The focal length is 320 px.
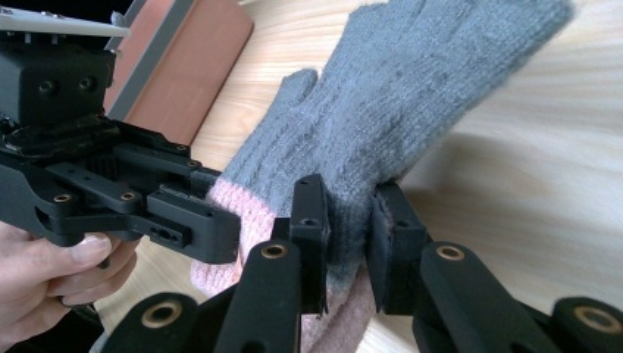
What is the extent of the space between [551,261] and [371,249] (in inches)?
3.70

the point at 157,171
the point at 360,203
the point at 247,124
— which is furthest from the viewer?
the point at 247,124

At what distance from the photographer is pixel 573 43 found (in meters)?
0.159

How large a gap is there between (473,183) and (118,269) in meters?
0.211

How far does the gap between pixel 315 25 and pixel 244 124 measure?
11.8 cm

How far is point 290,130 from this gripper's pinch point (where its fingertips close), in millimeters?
42

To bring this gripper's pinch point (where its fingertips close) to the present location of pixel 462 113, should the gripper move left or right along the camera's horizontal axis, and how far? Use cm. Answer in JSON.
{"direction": "right", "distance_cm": 3.3}

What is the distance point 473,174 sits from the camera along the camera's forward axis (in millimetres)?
163

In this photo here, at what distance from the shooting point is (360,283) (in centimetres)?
9.7

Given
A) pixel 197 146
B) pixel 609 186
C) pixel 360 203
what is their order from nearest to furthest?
pixel 360 203, pixel 609 186, pixel 197 146

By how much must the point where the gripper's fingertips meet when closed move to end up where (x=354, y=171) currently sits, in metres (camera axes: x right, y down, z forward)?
(0.004, -0.008, -0.019)

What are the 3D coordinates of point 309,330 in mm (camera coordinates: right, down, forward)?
(0, 42, 87)

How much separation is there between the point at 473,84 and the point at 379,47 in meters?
0.045

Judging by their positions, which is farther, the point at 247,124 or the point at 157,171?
the point at 247,124

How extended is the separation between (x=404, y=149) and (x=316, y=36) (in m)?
0.246

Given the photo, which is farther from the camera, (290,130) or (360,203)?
(290,130)

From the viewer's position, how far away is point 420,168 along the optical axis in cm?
18.3

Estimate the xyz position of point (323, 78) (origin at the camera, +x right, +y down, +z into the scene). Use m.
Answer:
(0.006, -0.045, 0.147)

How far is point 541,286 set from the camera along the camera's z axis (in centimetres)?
13.0

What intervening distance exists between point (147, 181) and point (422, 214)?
152 millimetres

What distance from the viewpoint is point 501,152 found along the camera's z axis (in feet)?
0.523

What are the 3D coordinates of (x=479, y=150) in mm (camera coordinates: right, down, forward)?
(88, -13, 167)

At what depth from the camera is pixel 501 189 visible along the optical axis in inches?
6.02

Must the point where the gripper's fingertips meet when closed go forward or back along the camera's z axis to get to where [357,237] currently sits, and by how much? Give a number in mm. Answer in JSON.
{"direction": "back", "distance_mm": 21}

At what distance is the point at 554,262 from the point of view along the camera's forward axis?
0.426ft

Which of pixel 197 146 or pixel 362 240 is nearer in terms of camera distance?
pixel 362 240

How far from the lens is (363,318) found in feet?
0.319
